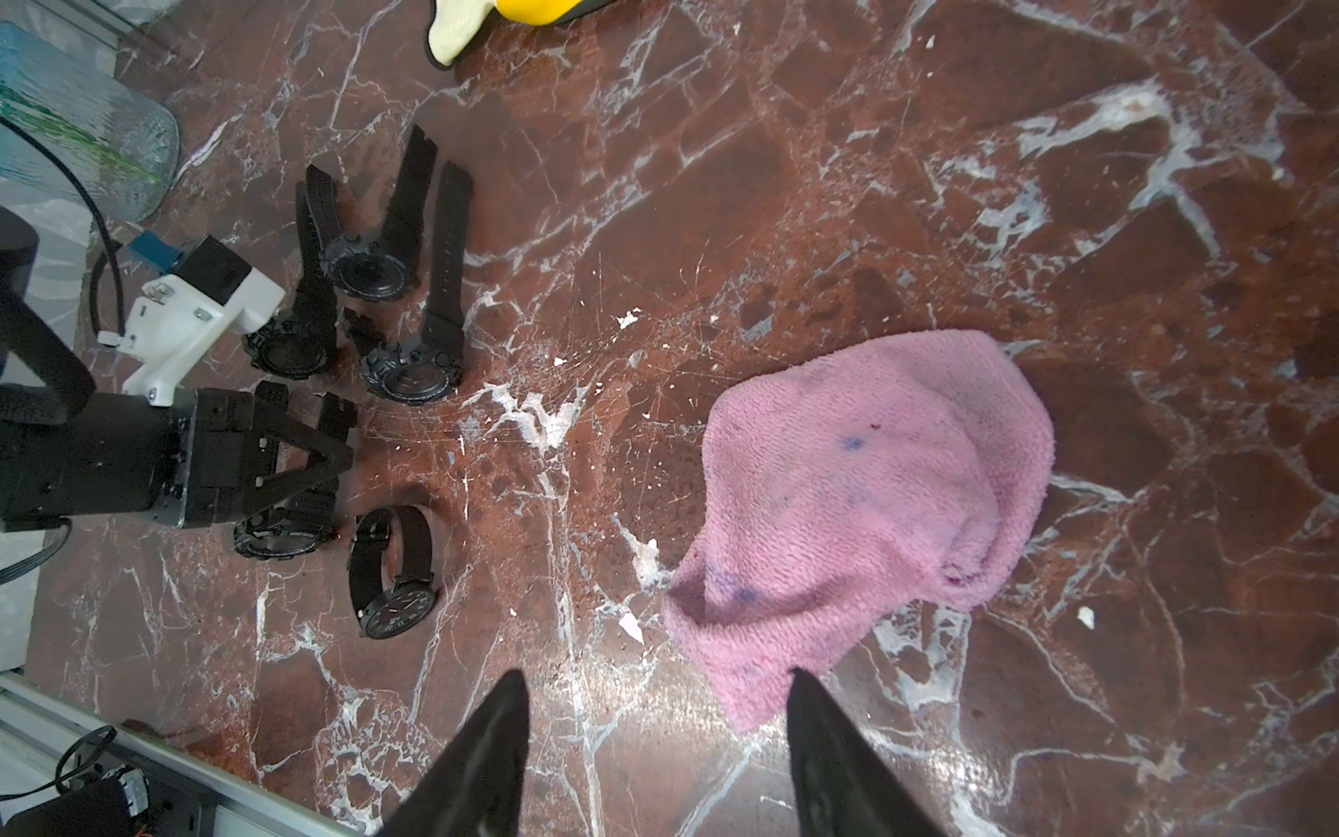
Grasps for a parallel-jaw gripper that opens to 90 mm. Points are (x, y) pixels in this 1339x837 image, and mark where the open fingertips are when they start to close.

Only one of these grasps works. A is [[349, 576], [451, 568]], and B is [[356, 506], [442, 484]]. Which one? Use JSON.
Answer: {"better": "A", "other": "slips"}

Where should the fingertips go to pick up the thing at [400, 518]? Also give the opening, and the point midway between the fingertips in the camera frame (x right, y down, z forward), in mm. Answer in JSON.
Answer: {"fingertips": [[371, 503], [425, 628]], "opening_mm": 89, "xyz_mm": [-168, 86, 308]}

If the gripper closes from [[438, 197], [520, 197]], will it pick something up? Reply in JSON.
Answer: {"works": false, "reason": "off_balance"}

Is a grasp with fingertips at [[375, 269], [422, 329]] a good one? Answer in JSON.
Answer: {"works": false, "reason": "misses"}

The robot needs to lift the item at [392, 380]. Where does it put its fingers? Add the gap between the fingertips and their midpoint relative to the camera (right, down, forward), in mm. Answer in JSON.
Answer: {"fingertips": [[421, 300], [480, 359]], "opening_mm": 66, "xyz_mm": [-130, -55, 299]}

